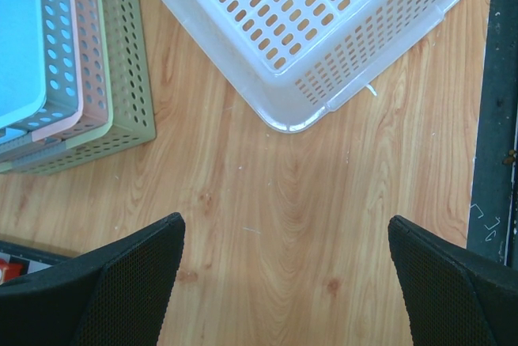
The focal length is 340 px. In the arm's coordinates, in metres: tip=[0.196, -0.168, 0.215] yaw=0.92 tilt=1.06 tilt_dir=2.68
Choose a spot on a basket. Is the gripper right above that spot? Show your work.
Basket: at (128, 131)
Going straight down, the gripper lands at: (354, 228)
Offset right in the image ~ -0.237 m
Offset up in the image ~ 0.102 m
Image right, in the arm's axes = (cos(yaw), sin(yaw)) = (cos(0.92), sin(0.92)) = (0.606, 0.796)
Image up, in the arm's axes = (-sin(yaw), cos(yaw)) = (-0.796, 0.606)
Move = offset right * image right + offset up * image up = -0.237 * (0.606, 0.796) + 0.102 * (-0.796, 0.606) = (-0.225, -0.127) m
New position = tip + move = (0.196, -0.168) + (-0.225, -0.127) = (-0.029, -0.295) m
Length of the move = sqrt((-0.225)**2 + (-0.127)**2) = 0.258 m
Lined up (within 0.02 m)? 0.258 >= 0.02, so no
